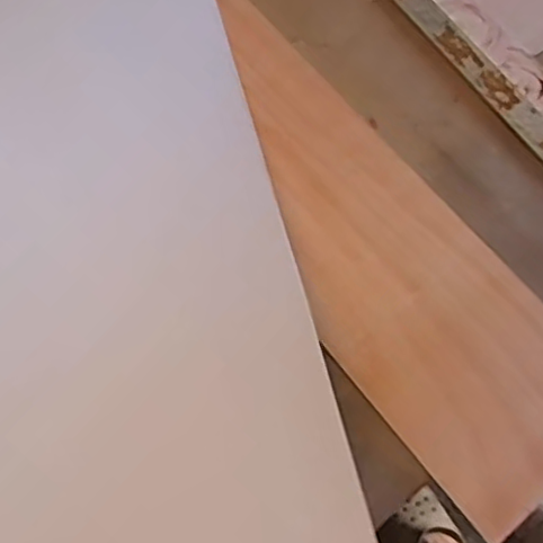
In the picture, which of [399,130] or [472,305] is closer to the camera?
[472,305]

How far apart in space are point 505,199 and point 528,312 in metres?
0.130

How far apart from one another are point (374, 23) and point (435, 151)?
0.621 ft

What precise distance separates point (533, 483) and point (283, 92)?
0.474 m

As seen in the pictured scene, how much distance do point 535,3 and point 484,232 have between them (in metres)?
0.306

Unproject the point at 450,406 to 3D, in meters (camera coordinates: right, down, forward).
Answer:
(0.169, 0.126, 0.661)

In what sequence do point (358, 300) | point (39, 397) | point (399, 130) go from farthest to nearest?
point (399, 130)
point (358, 300)
point (39, 397)

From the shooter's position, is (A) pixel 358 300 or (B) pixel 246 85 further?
(B) pixel 246 85

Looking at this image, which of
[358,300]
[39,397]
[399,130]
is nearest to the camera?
[39,397]

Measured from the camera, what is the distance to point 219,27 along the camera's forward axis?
2.666ft

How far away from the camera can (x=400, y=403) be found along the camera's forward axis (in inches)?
26.10

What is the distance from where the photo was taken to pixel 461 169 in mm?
757

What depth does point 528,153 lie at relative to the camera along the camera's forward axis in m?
0.753

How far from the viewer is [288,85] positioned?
77.5cm

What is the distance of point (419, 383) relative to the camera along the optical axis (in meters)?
0.667

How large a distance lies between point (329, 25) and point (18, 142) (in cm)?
39.9

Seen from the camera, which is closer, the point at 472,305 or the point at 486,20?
the point at 472,305

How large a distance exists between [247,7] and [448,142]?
0.957ft

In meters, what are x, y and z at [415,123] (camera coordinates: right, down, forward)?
(0.165, -0.170, 0.779)

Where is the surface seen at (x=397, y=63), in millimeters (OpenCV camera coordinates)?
(150, -249, 805)

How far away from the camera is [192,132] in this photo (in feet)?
2.570

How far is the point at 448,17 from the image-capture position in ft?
2.646

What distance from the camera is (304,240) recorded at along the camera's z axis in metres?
0.719
